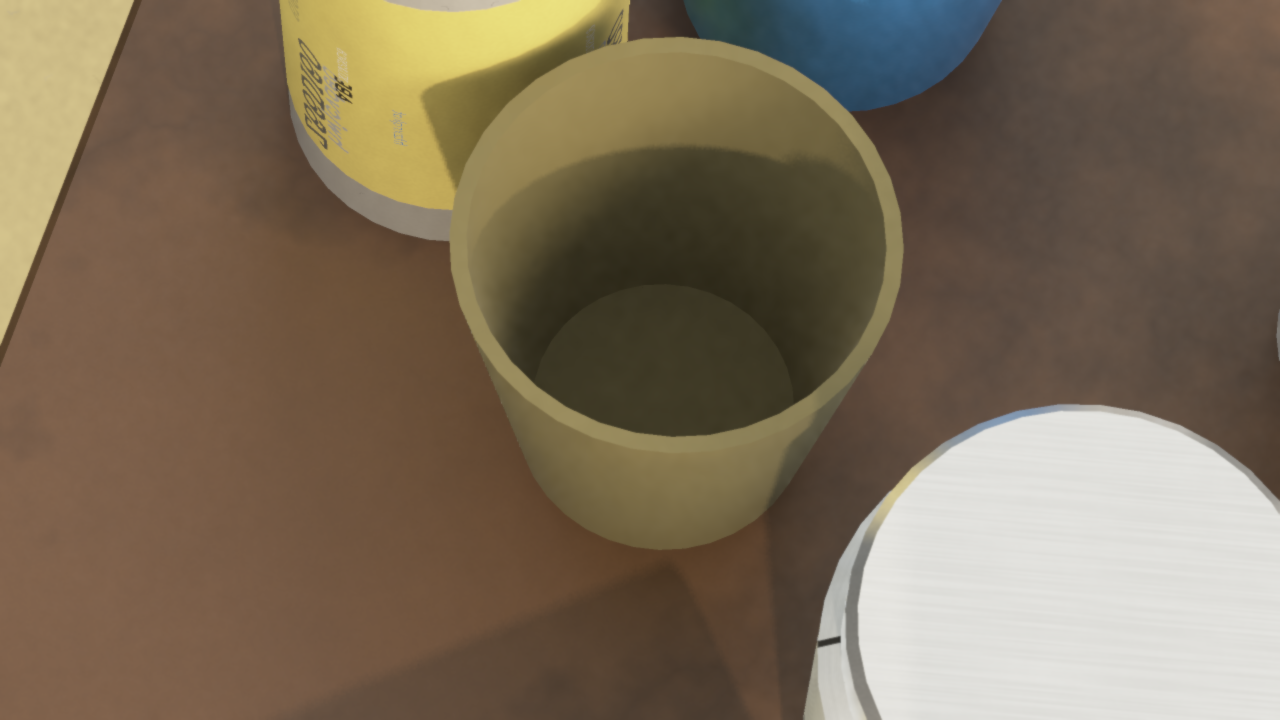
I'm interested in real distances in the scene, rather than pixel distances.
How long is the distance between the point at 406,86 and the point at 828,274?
0.09 m

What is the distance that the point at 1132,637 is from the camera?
804 mm

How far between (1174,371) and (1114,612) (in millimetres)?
137

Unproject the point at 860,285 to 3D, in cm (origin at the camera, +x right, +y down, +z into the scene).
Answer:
(3.9, -1.3, 87.3)

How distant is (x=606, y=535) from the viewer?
915 millimetres

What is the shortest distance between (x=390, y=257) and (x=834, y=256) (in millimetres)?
98

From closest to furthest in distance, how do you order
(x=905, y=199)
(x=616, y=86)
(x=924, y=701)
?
(x=924, y=701) → (x=616, y=86) → (x=905, y=199)

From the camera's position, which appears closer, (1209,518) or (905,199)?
(1209,518)

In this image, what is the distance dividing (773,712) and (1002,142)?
12.6 centimetres

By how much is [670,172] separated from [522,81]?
0.121ft

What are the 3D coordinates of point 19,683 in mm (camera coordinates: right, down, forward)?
(-115, 60, 905)

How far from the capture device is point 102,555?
3.001 ft

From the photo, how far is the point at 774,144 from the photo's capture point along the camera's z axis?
0.88 metres

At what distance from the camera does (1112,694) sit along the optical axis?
2.624 ft

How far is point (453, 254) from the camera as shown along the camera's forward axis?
852mm

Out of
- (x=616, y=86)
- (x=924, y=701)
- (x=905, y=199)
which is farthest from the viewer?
(x=905, y=199)

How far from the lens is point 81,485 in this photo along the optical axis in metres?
0.92

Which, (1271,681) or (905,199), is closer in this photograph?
(1271,681)

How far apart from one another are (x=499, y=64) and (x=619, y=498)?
81mm

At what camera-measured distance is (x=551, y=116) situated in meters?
0.87

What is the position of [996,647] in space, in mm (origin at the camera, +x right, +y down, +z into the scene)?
(59, 47, 803)

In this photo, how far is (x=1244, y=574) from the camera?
31.83 inches
